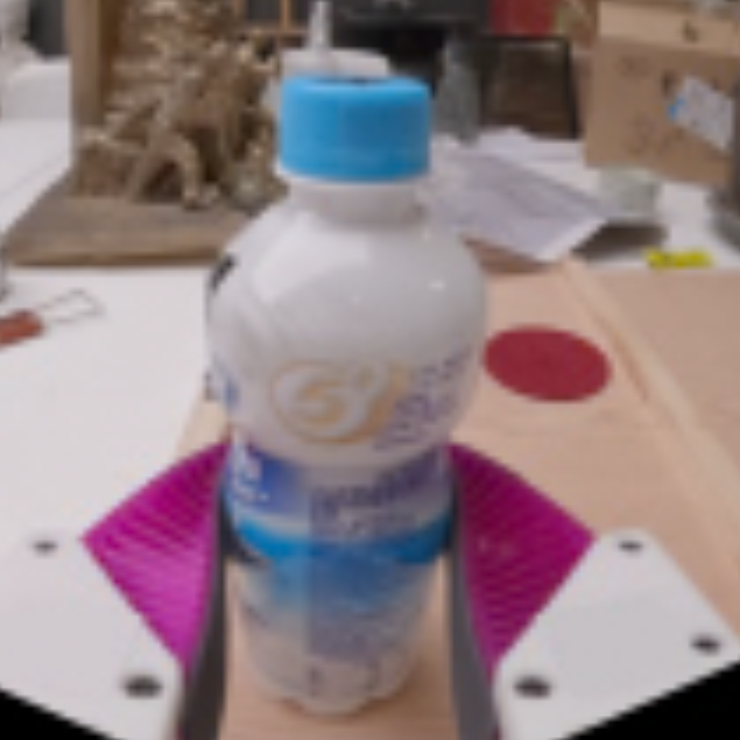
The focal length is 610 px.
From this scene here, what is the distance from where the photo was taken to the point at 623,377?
402 mm

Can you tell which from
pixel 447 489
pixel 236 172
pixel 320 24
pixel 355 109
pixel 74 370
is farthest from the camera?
pixel 320 24

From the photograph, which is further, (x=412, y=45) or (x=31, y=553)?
(x=412, y=45)

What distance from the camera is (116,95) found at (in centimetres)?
56.9

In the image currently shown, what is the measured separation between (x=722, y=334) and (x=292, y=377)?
0.471 meters

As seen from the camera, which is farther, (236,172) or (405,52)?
(405,52)

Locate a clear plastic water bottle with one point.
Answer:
(341,384)

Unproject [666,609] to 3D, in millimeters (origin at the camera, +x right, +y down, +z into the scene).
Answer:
(48, 42, 87)

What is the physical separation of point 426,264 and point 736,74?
955 millimetres

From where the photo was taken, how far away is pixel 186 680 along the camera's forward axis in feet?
0.252

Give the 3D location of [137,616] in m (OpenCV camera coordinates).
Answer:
(-0.035, 0.041, 0.087)

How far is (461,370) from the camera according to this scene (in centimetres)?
11.0

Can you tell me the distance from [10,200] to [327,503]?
0.711m

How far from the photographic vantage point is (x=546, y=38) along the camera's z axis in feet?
5.854

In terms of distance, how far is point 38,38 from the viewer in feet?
6.678

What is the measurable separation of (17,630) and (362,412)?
6.8 centimetres

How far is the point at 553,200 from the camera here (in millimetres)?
692

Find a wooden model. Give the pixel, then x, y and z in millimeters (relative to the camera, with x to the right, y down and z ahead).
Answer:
(186,102), at (-170, -240, 508)

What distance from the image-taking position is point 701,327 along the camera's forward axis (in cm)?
46.7
